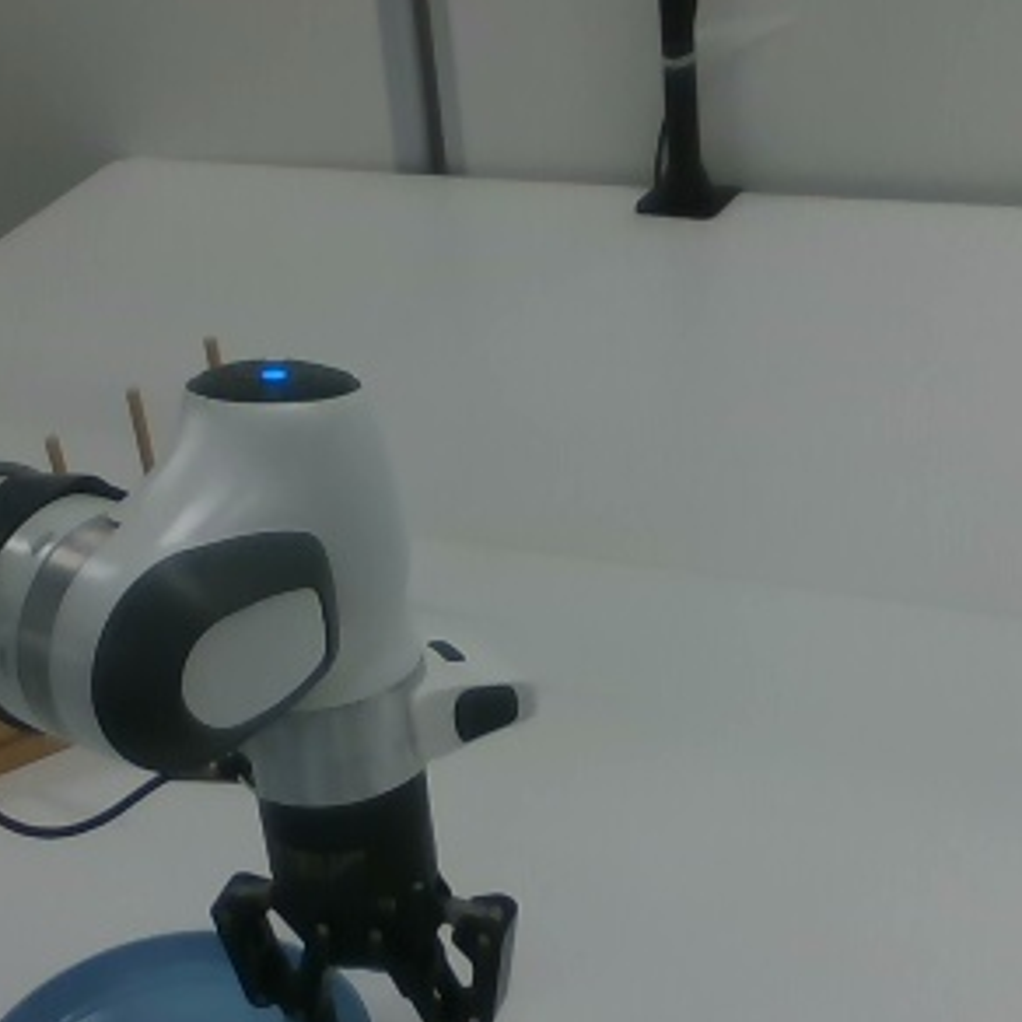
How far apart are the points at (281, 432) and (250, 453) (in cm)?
1.5
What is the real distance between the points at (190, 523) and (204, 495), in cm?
1.3
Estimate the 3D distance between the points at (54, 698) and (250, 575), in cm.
8.5
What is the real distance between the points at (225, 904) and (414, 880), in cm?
9.8
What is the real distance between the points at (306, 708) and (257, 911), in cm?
15.0
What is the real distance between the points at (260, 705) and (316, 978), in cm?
20.8
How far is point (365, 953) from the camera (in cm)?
94.8
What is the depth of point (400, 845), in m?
0.90
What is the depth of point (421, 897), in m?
0.92
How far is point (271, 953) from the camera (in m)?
0.99
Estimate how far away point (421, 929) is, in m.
0.93
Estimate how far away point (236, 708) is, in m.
0.79
